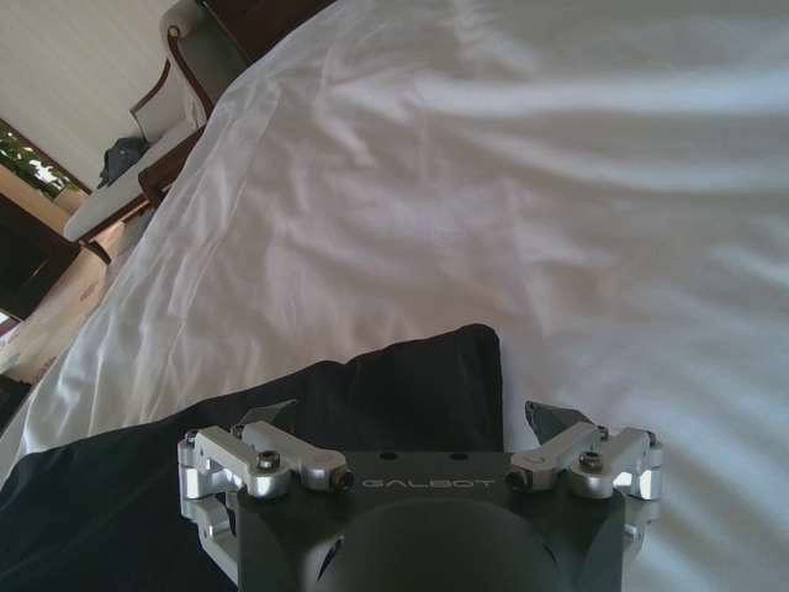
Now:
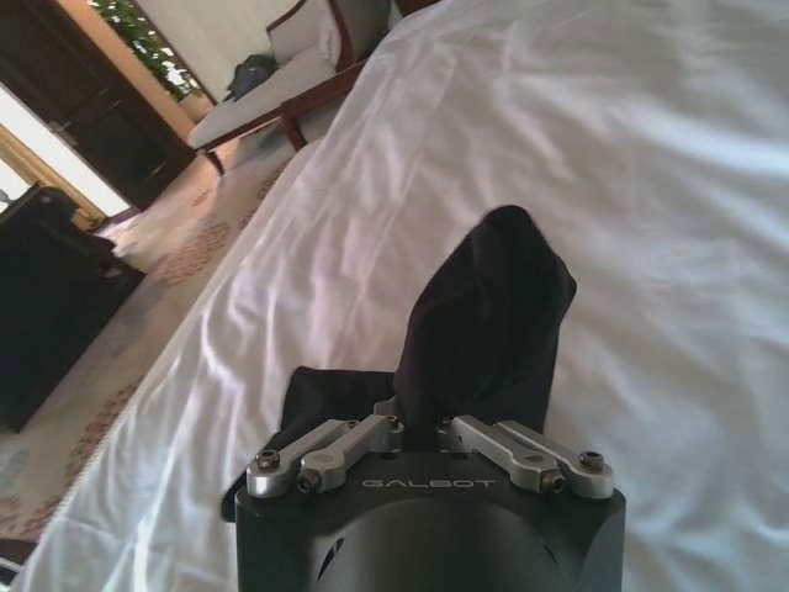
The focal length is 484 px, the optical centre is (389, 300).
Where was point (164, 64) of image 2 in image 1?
[31, 164]
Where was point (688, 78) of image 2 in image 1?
[463, 51]
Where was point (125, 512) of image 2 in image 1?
out of view
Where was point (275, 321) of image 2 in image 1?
[101, 382]
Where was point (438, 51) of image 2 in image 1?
[269, 88]
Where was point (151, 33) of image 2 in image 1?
[10, 135]
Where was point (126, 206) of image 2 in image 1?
[4, 317]
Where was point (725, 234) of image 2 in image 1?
[503, 174]
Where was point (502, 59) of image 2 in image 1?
[320, 81]
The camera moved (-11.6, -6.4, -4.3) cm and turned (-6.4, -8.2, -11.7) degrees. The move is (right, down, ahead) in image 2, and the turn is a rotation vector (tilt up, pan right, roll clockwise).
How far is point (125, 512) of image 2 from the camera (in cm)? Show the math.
Match in image 1: out of view, so can't triangulate
Estimated depth ≈ 60.0 cm
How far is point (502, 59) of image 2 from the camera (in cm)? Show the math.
Match in image 1: (320, 81)
Lens distortion: small
Without the rotation = (320, 81) rotated by (6.4, 8.2, 11.7) degrees = (441, 10)
Disparity in x = 441 − 502 = -61 px
Pixels from centre = 441 − 389 = 52 px
Depth = (focal length × move right − pixels from centre × move ahead) ÷ disparity = (484 × (-11.6) − 52 × (-4.3)) ÷ (-61) = (-5614.4 − (-223.6)) ÷ (-61) = -5390.8 ÷ (-61) = 88.4 cm
